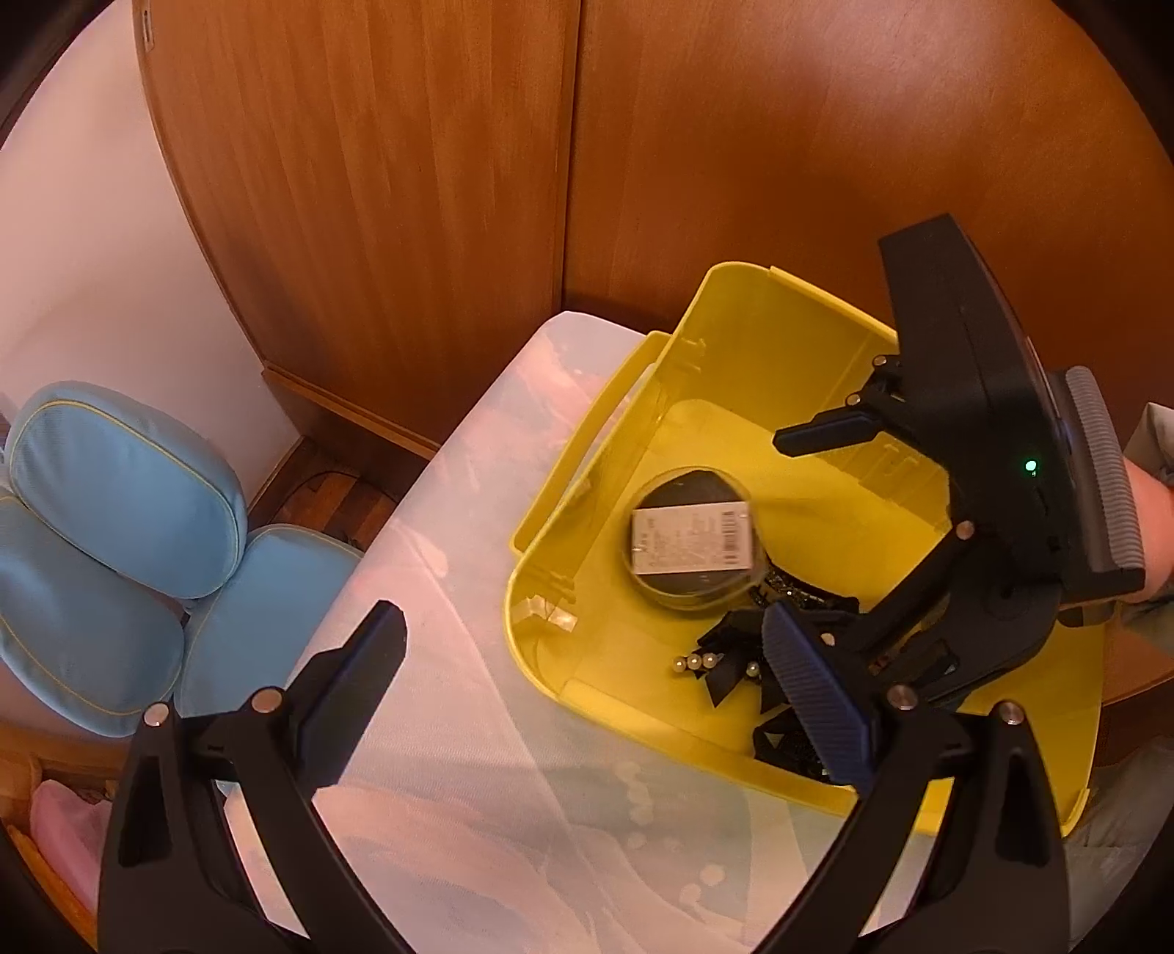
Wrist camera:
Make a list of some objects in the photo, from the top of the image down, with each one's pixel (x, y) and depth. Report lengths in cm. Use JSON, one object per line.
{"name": "yellow plastic bin", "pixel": [756, 351], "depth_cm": 25.8}
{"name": "round container", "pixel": [704, 516], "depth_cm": 22.8}

